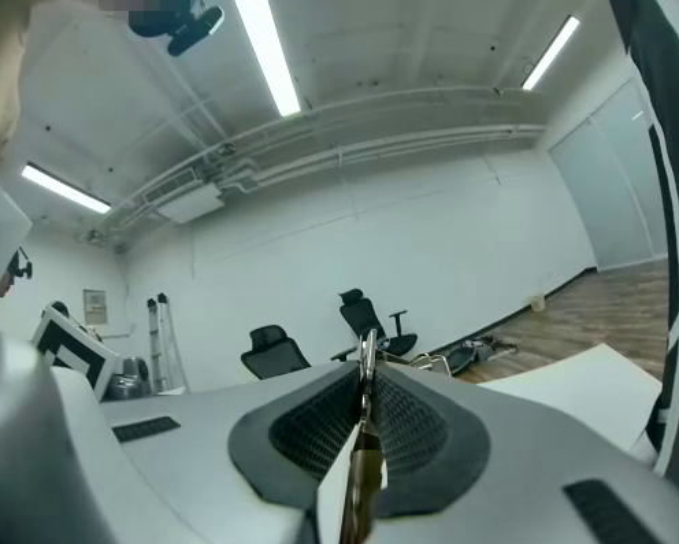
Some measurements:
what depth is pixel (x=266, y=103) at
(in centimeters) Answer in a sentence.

From where the picture was taken, pixel (x=266, y=103) is about 204.5cm away.

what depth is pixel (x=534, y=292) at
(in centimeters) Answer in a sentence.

From where the picture was taken, pixel (x=534, y=292) is about 222.8cm away.

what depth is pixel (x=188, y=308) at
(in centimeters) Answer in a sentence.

From where the picture was taken, pixel (x=188, y=308) is about 268.8cm away.

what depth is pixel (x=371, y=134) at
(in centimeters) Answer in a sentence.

From where the picture was taken, pixel (x=371, y=134) is about 255.9cm away.

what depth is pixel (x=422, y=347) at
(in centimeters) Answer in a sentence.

From where the picture was taken, pixel (x=422, y=347) is about 235.1cm away.

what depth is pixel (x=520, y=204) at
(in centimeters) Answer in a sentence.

From where the picture was taken, pixel (x=520, y=204) is about 236.8cm away.

